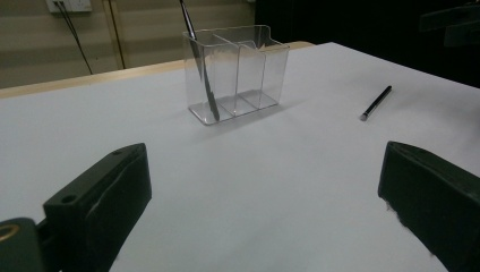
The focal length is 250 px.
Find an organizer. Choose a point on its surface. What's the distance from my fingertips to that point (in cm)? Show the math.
Where the fingertips would meet: at (261, 152), depth: about 11.4 cm
Organizer: at (236, 59), depth: about 28.1 cm
Ahead = object depth - fingertip depth = 28.1 - 11.4 = 16.7 cm
Right of the fingertips: about -1.5 cm
Down from the fingertips: about -9.5 cm
Straight-line distance = sqrt(ahead^2 + right^2 + down^2) = sqrt(16.7^2 + (-1.5)^2 + (-9.5)^2) = 19.3 cm
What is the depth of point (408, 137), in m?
0.322
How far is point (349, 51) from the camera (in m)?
0.616
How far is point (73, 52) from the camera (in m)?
1.222
